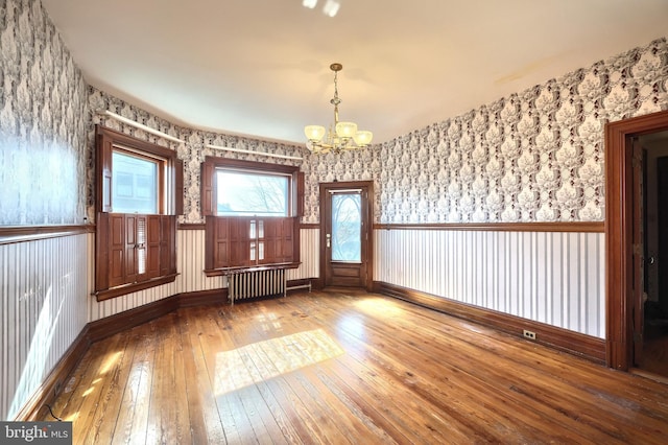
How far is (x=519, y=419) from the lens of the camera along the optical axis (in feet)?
6.12

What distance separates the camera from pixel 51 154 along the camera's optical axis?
2164 millimetres

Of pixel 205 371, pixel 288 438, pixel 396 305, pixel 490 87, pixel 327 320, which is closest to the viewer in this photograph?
pixel 288 438

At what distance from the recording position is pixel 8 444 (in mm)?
1443

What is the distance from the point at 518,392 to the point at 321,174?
171 inches

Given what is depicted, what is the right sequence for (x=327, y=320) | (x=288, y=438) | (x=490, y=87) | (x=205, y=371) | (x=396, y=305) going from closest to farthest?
(x=288, y=438) → (x=205, y=371) → (x=490, y=87) → (x=327, y=320) → (x=396, y=305)

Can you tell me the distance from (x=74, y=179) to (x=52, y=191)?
677 mm

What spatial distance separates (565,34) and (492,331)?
295 cm

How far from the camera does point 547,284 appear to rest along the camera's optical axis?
3051mm

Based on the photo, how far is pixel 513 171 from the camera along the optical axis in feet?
11.1

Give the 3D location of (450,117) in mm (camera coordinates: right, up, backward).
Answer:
(1622, 1462, -4117)

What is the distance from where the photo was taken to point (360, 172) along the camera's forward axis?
548cm

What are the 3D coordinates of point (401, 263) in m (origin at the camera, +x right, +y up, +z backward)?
(1.14, -0.70, -4.98)

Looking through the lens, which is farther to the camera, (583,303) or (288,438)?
(583,303)

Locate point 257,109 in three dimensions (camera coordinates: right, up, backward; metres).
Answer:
(-0.98, 1.44, -3.76)

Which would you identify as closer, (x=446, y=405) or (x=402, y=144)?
(x=446, y=405)

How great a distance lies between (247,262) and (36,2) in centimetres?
378

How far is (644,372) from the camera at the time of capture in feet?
8.05

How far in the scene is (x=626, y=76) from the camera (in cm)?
251

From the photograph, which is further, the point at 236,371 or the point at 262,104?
the point at 262,104

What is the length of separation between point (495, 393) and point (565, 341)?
4.28 ft

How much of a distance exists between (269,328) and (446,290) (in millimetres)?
2474

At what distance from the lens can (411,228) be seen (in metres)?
4.78
